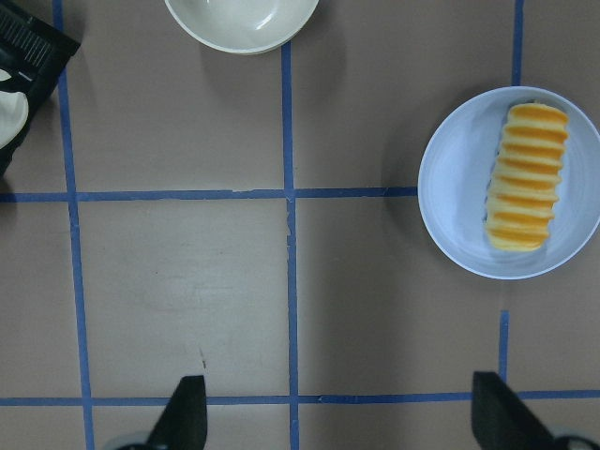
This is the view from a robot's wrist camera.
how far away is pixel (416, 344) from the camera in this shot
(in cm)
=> about 49.7 centimeters
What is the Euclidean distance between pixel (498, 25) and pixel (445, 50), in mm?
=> about 60 millimeters
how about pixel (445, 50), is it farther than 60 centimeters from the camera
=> no
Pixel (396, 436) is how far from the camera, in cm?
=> about 51.0 centimeters
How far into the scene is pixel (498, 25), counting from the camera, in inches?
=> about 17.9 inches
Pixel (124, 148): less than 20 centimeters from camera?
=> no
